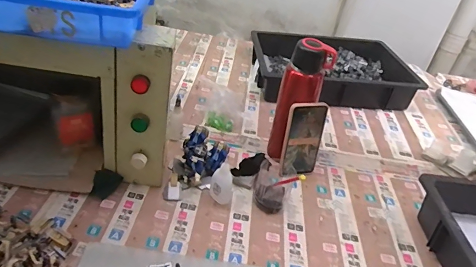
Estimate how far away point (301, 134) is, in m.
0.706
